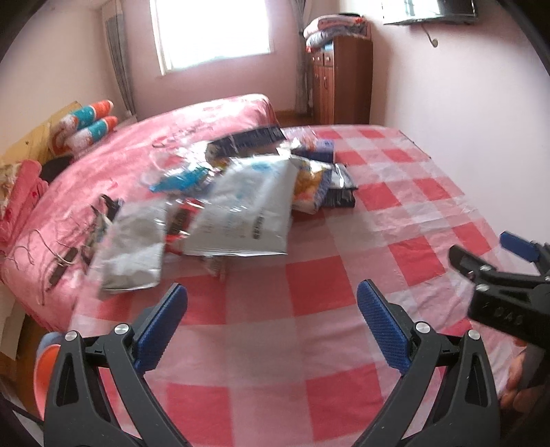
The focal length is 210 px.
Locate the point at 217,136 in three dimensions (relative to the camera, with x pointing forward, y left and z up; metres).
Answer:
(0.720, 0.201, 0.329)

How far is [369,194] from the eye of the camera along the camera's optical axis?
26.3 cm

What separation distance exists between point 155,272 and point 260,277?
0.10 m

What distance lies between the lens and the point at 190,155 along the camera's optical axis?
1.369ft

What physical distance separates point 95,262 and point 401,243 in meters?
0.40

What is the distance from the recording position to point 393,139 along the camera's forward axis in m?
0.39

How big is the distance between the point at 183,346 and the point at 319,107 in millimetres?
2095

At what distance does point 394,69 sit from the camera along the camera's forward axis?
2.736ft

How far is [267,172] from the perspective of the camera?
0.21m

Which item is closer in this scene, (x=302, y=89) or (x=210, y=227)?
(x=210, y=227)

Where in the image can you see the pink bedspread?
[113, 154]

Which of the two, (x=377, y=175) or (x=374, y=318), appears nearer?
(x=374, y=318)

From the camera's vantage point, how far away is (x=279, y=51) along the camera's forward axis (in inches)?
70.78

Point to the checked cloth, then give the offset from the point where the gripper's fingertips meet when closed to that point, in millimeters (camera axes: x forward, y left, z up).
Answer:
(343,282), offset (48, -66, -17)

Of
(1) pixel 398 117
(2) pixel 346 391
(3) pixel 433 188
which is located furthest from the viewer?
(1) pixel 398 117

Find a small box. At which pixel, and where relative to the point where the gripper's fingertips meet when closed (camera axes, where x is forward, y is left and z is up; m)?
[319, 149], offset (0.192, -0.078, 0.157)

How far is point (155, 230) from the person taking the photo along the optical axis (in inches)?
8.54

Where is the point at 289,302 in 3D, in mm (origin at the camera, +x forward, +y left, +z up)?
(172, -15, -66)

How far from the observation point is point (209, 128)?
2.687 feet

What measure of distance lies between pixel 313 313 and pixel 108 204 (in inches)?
16.25
